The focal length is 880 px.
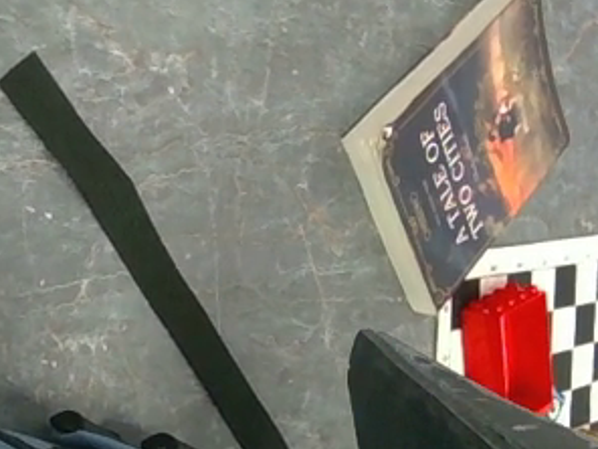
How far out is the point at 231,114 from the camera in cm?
50.4

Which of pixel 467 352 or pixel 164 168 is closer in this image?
pixel 164 168

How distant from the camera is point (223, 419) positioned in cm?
51.5

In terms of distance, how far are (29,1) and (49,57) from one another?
0.093 feet

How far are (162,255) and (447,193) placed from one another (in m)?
0.233

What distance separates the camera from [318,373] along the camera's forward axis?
575 millimetres

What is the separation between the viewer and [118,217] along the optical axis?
44.8 centimetres

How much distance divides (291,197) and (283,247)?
0.102 feet

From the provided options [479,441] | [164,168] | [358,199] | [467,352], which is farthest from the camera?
[467,352]

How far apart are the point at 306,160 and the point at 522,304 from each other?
0.234m

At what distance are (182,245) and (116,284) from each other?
0.162ft

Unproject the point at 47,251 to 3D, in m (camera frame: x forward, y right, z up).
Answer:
(0.418, -0.124, -0.013)

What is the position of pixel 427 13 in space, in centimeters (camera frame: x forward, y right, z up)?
(63.3, 8.3, 14.4)

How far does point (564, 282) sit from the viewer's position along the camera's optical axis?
798 millimetres

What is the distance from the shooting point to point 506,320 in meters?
0.684

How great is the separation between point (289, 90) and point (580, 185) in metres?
0.365

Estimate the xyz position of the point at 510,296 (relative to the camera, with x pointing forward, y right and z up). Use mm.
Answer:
(695, 151, -54)

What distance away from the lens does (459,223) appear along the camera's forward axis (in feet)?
2.107

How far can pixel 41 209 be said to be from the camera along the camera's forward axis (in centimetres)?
41.5

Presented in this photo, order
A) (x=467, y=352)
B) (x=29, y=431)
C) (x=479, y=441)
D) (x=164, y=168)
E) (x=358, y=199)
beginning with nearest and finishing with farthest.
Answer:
(x=479, y=441), (x=29, y=431), (x=164, y=168), (x=358, y=199), (x=467, y=352)

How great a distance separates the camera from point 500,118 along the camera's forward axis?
665 millimetres

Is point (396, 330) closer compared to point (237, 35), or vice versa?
point (237, 35)

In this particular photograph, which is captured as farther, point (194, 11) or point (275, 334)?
point (275, 334)
